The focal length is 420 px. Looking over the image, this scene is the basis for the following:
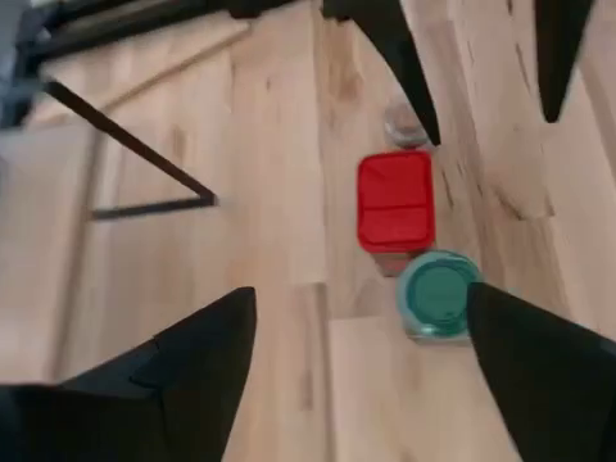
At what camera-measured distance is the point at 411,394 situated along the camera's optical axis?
11.51 inches

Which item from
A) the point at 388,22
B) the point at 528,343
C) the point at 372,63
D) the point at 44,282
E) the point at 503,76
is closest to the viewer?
the point at 528,343

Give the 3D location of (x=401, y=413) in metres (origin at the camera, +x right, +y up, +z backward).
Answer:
(0.066, -0.130, -0.290)

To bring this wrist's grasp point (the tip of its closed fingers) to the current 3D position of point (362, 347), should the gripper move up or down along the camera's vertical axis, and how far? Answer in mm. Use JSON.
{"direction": "down", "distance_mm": 68}

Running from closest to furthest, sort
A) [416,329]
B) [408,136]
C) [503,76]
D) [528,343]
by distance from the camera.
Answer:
[528,343] → [416,329] → [408,136] → [503,76]

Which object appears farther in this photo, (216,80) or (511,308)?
(216,80)

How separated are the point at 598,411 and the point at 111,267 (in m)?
0.42

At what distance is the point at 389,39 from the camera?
16.8 cm

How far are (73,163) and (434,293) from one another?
22.2 cm

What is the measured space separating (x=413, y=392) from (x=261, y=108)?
293mm

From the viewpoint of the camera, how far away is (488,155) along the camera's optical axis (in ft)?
1.08

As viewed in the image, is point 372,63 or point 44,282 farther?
point 372,63

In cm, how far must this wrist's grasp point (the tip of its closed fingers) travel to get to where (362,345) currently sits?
21.7

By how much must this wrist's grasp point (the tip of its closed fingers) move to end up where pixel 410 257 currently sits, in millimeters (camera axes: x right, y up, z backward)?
(49, 4, -151)

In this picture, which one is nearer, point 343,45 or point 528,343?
point 528,343

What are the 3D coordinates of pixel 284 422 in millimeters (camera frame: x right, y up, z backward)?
(-18, -145, -313)

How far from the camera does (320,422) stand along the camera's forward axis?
0.30 meters

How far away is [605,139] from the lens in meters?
0.31

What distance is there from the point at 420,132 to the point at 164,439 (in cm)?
27.7

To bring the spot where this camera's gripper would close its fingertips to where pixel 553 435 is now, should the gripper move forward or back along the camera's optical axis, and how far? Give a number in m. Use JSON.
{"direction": "back", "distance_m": 0.038}

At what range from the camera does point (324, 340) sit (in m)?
0.32

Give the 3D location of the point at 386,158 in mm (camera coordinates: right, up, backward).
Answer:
(51, 46, -265)

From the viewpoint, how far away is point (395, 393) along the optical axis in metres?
0.29

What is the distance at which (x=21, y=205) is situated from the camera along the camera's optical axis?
0.839ft

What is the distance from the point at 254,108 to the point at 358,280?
8.09 inches

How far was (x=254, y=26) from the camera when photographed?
0.45 meters

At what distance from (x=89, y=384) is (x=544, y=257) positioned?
310 mm
